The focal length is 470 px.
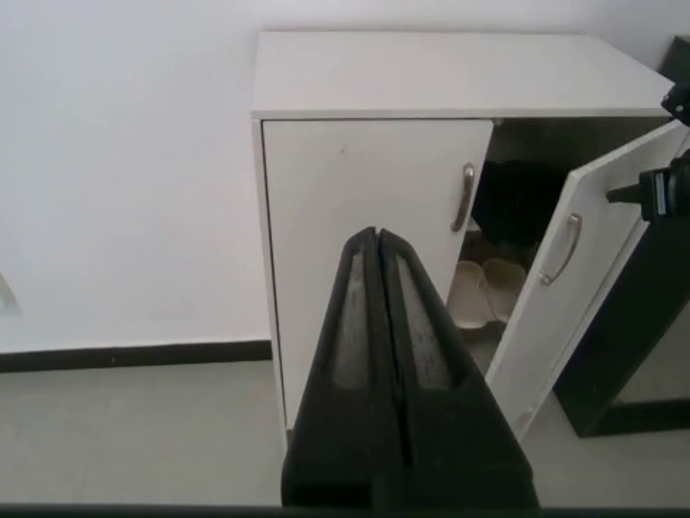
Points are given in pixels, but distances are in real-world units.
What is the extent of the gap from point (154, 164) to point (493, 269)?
0.687 meters

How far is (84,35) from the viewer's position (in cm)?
69.1

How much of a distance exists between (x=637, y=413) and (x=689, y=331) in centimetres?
33.6

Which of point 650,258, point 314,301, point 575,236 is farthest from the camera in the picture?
point 650,258

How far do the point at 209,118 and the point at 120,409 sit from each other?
746 mm

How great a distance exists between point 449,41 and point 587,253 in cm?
37.0

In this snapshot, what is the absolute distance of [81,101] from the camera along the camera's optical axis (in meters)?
0.752

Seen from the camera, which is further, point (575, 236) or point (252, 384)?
point (252, 384)

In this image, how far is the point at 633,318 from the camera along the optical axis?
0.916 meters

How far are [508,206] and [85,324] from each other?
96.1 centimetres

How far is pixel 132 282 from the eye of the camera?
1.018 meters

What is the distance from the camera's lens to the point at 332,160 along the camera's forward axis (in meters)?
0.525

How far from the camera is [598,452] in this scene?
44.41 inches

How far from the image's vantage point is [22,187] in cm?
84.0

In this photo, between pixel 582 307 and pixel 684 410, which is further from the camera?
pixel 684 410

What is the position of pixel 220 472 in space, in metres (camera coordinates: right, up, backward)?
(-0.277, -0.473, -1.028)

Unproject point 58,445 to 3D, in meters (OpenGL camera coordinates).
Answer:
(-0.654, -0.424, -1.047)

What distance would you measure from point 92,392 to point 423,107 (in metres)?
1.069

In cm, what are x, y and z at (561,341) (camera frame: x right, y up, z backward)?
(36.5, -14.0, -79.6)

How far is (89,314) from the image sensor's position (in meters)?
1.066

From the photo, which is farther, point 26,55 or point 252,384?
point 252,384

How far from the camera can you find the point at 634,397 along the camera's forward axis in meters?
1.030

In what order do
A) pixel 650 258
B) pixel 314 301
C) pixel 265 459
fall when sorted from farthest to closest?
pixel 265 459 > pixel 650 258 > pixel 314 301
